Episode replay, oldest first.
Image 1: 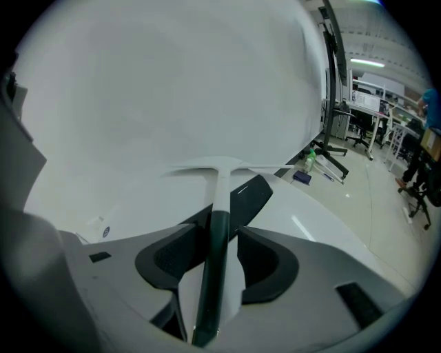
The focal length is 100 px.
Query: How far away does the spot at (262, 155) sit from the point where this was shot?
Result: 58.4 cm
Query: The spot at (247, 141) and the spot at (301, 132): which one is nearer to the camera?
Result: The spot at (247, 141)
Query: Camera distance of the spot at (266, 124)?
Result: 51.0 cm
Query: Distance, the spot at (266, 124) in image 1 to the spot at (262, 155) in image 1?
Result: 17.5 cm
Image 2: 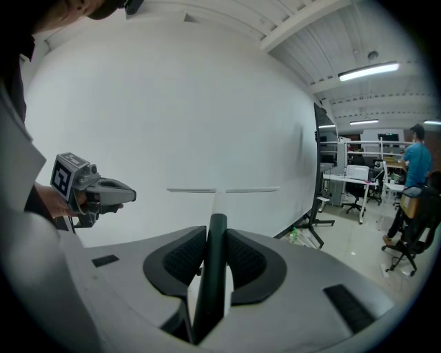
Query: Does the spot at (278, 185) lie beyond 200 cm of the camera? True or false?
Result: False
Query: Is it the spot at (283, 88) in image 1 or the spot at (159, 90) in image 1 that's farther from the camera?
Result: The spot at (283, 88) in image 1
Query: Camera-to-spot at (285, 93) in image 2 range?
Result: 103.4 cm
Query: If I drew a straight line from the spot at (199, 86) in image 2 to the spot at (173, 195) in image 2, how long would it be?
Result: 82.1 cm
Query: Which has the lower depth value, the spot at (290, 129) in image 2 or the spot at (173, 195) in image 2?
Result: The spot at (173, 195) in image 2
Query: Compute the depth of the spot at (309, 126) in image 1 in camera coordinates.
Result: 94.1 cm
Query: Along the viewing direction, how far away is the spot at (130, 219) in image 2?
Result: 54.3 cm
